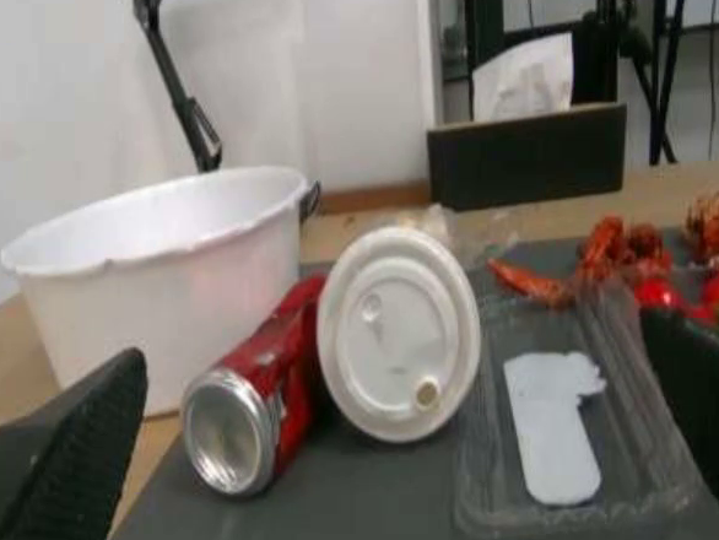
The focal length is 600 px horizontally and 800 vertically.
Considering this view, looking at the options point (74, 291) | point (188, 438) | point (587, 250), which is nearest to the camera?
point (188, 438)

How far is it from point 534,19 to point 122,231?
238.2 cm

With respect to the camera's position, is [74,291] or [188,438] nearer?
[188,438]

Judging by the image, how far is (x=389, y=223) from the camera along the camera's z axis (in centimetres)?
74.6

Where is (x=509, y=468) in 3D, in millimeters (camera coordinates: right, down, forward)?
(75, 75, 305)

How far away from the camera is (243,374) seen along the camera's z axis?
30.6 cm

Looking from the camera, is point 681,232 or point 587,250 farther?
point 681,232

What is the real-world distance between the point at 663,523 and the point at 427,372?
0.120m

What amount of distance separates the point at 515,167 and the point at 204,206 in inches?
14.57

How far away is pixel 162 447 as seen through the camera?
1.234 ft

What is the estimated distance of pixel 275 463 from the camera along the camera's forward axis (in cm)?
31.4

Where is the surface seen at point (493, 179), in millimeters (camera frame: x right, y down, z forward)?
(159, -79, 731)

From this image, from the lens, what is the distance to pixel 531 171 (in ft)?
2.381

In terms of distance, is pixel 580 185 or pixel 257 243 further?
pixel 580 185

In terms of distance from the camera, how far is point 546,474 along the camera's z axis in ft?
0.961

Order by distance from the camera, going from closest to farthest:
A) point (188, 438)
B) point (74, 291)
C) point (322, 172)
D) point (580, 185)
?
point (188, 438) → point (74, 291) → point (580, 185) → point (322, 172)

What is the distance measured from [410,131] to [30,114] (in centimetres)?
58.9

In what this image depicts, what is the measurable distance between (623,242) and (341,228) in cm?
35.4

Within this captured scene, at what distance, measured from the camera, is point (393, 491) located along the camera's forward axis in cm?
30.6

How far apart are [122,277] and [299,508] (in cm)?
15.3

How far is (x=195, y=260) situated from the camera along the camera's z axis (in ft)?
1.209

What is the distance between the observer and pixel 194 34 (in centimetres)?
85.8

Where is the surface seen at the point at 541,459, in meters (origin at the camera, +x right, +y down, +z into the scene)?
(0.091, 0.072, 0.303)
